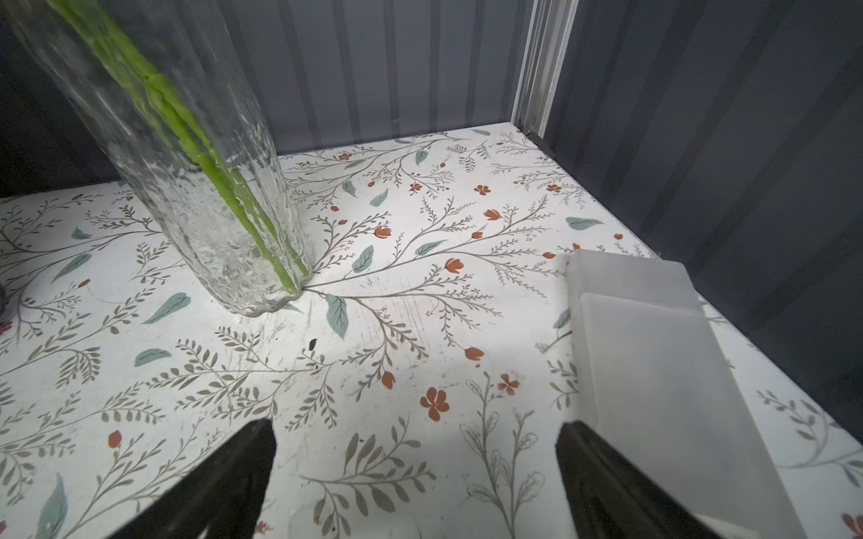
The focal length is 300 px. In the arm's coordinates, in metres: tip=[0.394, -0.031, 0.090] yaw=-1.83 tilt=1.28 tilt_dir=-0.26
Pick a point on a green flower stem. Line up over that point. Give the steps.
Green flower stem: pixel (112, 46)
Spot straight below the gripper: (422, 496)
Offset right in the image ≈ -0.114 m
Offset up in the image ≈ 0.099 m
Image right, in the arm's axes = (cos(yaw), sin(yaw)) = (cos(-1.83), sin(-1.83)) = (-0.256, -0.967)
Image up, in the arm's axes = (-sin(yaw), cos(yaw)) = (0.967, -0.256)
Move = offset right × image right + offset up × image up = -0.114 × (-0.256, -0.967) + 0.099 × (0.967, -0.256) = (0.125, 0.085) m
New position = tip + move = (0.394, -0.031) + (0.125, 0.085) = (0.519, 0.054) m
Distance to move = √(0.125² + 0.085²) = 0.151 m
Already lined up (within 0.02 m)? 0.151 ≥ 0.02, so no
